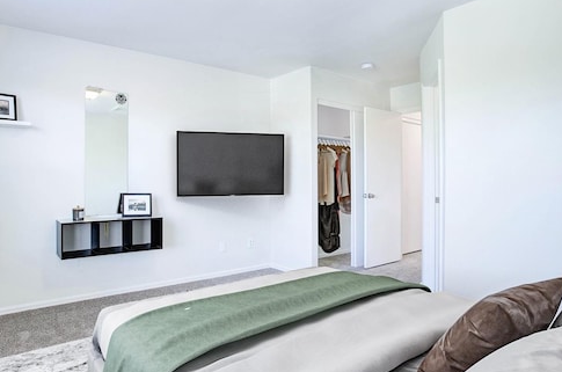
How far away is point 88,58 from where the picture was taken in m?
3.39

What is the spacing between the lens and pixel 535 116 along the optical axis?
257cm

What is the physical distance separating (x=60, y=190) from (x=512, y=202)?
374 centimetres

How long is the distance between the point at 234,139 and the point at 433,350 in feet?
10.9

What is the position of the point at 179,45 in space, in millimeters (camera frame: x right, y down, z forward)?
(-1027, -1408, 3540)

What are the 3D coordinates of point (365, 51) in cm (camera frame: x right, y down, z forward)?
(88, -141, 382)

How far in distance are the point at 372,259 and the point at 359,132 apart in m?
1.69

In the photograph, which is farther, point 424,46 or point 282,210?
point 282,210

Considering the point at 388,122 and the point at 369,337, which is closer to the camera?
the point at 369,337

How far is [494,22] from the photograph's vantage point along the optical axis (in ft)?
9.03

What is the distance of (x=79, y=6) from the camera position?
8.78 ft

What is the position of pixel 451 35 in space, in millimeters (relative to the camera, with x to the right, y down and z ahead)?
(1363, -1215, 2974)

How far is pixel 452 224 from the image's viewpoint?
2.99 m

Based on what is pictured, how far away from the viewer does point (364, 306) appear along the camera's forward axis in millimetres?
1665

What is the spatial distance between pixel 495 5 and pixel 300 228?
9.36ft

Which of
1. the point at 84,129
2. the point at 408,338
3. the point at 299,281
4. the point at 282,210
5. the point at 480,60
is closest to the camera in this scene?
the point at 408,338

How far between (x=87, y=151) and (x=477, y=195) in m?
3.44

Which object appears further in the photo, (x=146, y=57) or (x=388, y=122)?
(x=388, y=122)

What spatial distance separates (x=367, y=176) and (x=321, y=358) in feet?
12.5

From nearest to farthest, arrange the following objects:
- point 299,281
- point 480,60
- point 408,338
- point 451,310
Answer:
point 408,338, point 451,310, point 299,281, point 480,60

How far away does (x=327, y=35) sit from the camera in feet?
11.1

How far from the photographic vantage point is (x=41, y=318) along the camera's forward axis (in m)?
2.90

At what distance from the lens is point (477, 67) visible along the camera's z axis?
2.84 m
